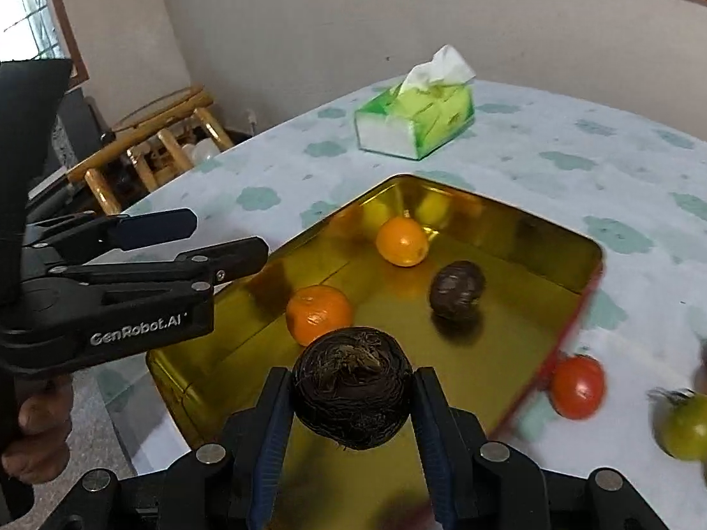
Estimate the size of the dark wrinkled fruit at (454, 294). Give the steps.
Real span: about 3.9 cm
Opposite edges: (448, 319), (464, 260)
Span in pixels = sqrt((464 - 448)^2 + (319 - 260)^2) = 61 px
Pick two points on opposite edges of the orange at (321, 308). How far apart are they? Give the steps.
Real span: about 4.1 cm
Opposite edges: (286, 324), (346, 297)
Span in pixels = sqrt((346 - 286)^2 + (324 - 297)^2) = 66 px
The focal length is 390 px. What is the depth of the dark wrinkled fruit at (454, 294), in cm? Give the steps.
Depth = focal length * real span / span in pixels = 390 * 3.9 / 61 = 24.9 cm
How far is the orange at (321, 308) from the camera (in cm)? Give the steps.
Depth = focal length * real span / span in pixels = 390 * 4.1 / 66 = 24.2 cm
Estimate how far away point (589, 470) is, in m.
0.155
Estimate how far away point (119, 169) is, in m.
1.808
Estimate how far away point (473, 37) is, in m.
0.789
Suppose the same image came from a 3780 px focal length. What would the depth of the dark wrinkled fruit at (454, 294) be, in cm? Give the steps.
Depth = focal length * real span / span in pixels = 3780 * 3.9 / 61 = 241.7 cm
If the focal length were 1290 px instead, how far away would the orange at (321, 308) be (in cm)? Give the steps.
Depth = focal length * real span / span in pixels = 1290 * 4.1 / 66 = 80.1 cm
